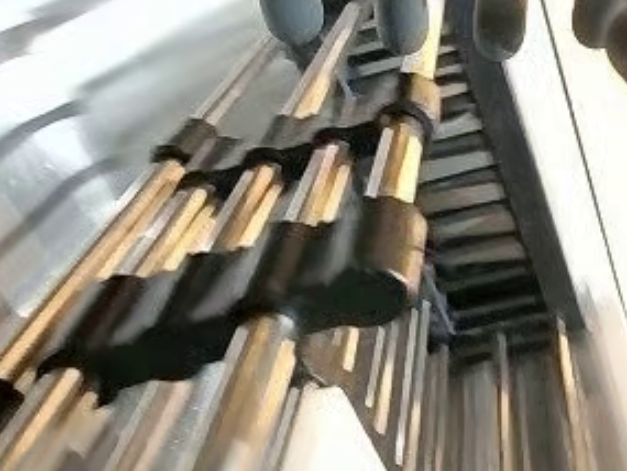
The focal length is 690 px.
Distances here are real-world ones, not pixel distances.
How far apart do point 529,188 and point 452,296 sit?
0.273ft

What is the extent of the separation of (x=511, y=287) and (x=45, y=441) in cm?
31.5

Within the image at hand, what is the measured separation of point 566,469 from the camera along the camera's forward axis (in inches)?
12.14

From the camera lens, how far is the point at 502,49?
0.595 feet

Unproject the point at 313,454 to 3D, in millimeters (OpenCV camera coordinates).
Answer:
(1, 58, 191)

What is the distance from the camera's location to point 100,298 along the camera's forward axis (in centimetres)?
12.6

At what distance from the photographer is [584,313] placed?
37.6 centimetres

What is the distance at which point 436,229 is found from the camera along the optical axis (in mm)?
377

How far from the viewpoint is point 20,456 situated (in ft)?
0.336

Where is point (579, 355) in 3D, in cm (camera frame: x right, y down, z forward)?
(14.9, 6.8, 37.3)

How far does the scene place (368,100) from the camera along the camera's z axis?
0.158 meters

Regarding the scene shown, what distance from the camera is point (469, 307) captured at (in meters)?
0.393

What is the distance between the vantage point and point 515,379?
371mm

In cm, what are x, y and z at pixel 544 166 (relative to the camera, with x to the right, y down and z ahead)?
(12.0, -3.5, 34.3)
